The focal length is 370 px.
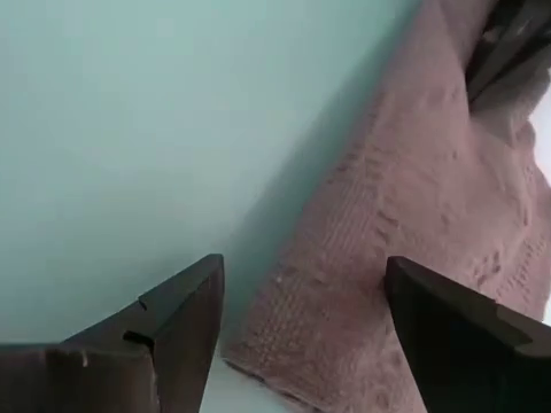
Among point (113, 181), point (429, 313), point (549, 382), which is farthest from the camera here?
point (113, 181)

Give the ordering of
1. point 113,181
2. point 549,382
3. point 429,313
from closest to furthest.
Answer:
point 549,382
point 429,313
point 113,181

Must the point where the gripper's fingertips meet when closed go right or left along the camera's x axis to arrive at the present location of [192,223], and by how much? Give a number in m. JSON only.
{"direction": "left", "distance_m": 0.038}

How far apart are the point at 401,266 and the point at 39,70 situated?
112mm

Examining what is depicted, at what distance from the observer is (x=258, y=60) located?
0.501 feet

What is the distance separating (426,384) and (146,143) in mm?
105

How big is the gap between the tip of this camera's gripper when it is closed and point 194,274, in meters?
0.035

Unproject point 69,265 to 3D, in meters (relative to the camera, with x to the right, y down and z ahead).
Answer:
(-0.059, 0.017, 0.105)

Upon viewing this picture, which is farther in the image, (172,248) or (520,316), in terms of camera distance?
(172,248)

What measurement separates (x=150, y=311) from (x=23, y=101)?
7.3cm

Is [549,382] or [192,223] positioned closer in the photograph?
[549,382]

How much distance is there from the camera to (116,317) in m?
0.066

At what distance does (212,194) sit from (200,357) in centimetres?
6.6

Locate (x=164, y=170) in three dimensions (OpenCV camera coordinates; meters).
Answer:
(-0.037, -0.012, 0.125)

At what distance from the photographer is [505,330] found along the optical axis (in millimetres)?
64

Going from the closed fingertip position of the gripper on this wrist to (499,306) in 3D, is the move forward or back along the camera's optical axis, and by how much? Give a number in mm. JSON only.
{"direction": "back", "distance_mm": 36}

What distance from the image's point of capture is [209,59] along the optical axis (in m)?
0.139

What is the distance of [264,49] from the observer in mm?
155

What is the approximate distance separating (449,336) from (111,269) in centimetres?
9.3

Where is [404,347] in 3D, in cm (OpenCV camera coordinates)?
(3.2, 3.5, 9.3)

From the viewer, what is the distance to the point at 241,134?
0.145 meters

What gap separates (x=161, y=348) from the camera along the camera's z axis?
0.197 ft

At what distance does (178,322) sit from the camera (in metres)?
0.067

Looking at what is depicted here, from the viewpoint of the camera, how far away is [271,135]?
0.153 m

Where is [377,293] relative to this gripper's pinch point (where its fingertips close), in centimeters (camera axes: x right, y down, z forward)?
(2.6, 1.1, 2.0)

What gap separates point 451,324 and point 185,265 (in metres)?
0.084
